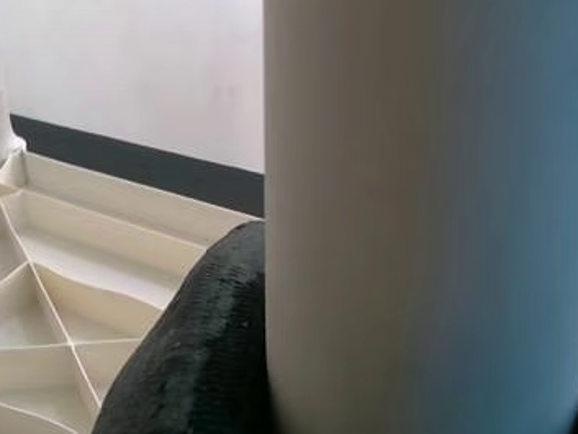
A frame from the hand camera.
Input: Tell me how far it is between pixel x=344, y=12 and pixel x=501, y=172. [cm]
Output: 1.9 cm
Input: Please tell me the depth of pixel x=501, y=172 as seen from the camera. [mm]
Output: 54 mm
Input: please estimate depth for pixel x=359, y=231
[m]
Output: 0.054 m
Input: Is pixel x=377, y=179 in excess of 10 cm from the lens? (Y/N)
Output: N
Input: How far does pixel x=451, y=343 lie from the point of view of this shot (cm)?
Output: 5.4 cm
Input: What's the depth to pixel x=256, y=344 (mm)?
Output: 66 mm
